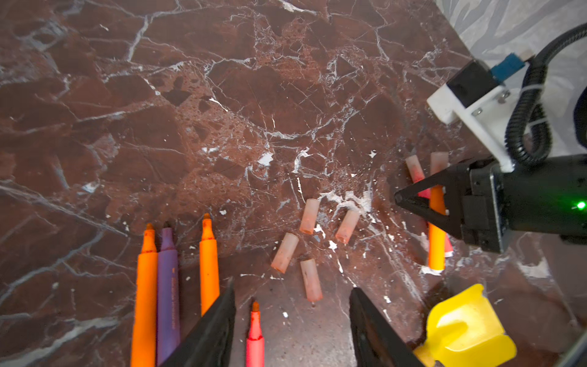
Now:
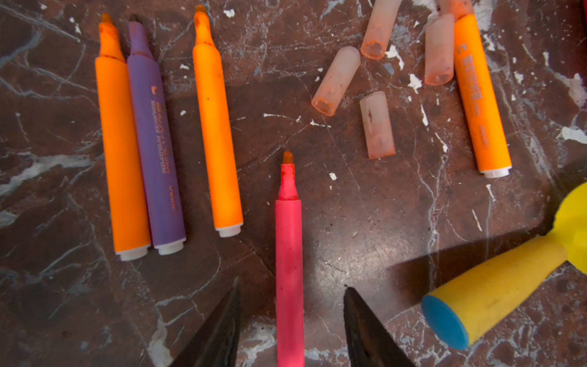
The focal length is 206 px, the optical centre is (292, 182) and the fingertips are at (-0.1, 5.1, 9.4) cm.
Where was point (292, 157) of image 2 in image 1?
[258, 306]
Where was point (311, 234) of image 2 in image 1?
[271, 362]
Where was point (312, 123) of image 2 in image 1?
[271, 278]
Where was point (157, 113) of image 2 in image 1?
[173, 285]
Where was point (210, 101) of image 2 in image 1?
[209, 276]
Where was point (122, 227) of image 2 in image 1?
out of view
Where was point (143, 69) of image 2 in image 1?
[168, 258]
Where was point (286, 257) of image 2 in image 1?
out of view
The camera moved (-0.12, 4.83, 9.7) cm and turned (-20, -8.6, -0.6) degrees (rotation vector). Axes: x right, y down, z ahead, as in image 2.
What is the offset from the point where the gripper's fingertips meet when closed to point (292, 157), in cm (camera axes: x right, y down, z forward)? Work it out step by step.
Same point in image 1: (258, 306)
Lens distortion: small, but non-square pixels can throw off triangulation
Depth by eye ≈ 12.0 cm
Right of the camera ≈ 0.0 cm
Down from the camera ≈ -1.3 cm
Offset = (right, down, depth) - fingertips = (0.0, -1.3, 12.0) - (-0.1, 5.1, 9.4) = (0.1, -6.4, 2.6) cm
If I closed now, would that point be between the fingertips? no
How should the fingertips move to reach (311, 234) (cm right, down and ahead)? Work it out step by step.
Same point in image 1: (271, 362)
Lens distortion: small, but non-square pixels can throw off triangulation
Depth by eye ≈ 12.8 cm
Right of the camera ≈ 1.2 cm
Down from the camera ≈ 3.0 cm
Offset = (right, down, depth) - fingertips = (1.2, 3.0, 12.8) - (-0.1, 5.1, 9.4) = (1.3, -2.1, 3.4) cm
If I closed now, would that point be between the fingertips? no
